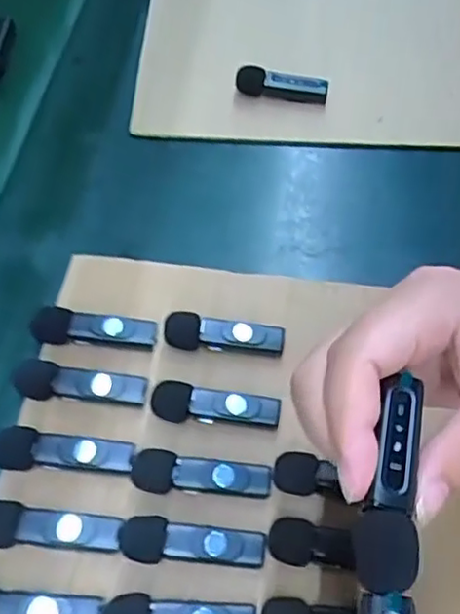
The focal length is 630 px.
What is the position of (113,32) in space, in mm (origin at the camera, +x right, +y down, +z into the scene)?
(-96, -227, 516)

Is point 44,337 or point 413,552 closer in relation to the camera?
point 413,552

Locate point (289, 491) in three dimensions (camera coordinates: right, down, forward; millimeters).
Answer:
(29, 88, 302)

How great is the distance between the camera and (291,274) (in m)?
0.372

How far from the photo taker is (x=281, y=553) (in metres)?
0.287

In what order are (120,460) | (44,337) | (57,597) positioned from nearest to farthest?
(57,597), (120,460), (44,337)

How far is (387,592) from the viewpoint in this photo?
17.8 centimetres

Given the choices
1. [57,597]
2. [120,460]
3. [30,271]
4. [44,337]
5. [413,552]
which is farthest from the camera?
[30,271]

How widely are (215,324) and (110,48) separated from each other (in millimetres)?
290

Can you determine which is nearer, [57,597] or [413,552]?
[413,552]

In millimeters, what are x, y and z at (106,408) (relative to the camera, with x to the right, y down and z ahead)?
(-62, 51, 327)

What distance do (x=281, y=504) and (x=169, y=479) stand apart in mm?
54

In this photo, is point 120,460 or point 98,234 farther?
point 98,234

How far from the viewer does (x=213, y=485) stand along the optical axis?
29.8 centimetres

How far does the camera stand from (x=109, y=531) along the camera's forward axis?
0.293 metres

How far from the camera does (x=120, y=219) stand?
0.389 m

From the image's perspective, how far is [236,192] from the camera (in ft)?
1.332

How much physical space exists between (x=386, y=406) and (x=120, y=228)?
0.230m

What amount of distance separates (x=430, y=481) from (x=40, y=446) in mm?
190

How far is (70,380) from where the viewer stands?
0.326 metres

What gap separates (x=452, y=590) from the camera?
0.941 feet

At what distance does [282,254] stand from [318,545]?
0.168 meters

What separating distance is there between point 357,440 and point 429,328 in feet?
0.143
